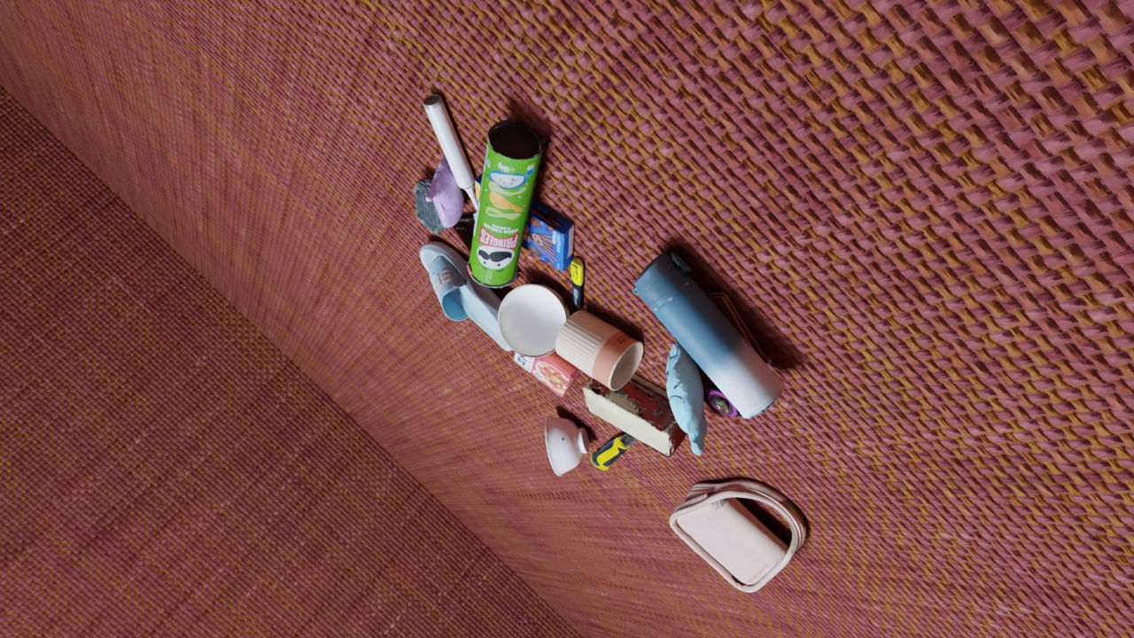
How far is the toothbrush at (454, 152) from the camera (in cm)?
113.7
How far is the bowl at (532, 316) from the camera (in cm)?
125.9
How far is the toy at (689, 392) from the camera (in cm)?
112.6
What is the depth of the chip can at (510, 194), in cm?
105.2
